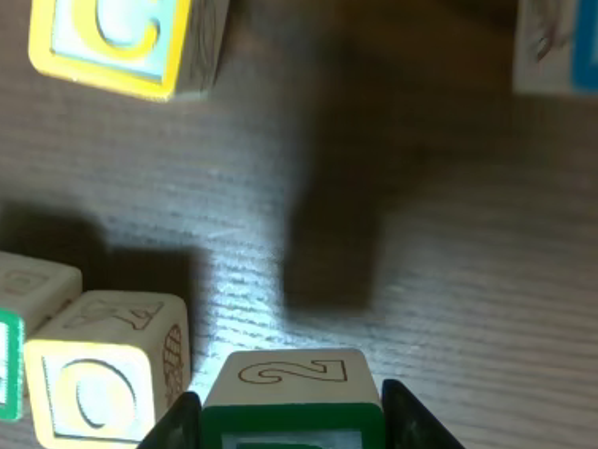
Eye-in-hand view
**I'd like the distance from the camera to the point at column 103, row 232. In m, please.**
Approximately 0.137 metres.

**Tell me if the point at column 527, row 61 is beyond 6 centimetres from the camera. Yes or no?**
Yes.

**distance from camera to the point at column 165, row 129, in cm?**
Approximately 12.9 centimetres.

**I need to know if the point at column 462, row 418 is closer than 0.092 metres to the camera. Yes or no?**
No.

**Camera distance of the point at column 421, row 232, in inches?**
Approximately 5.1 inches.

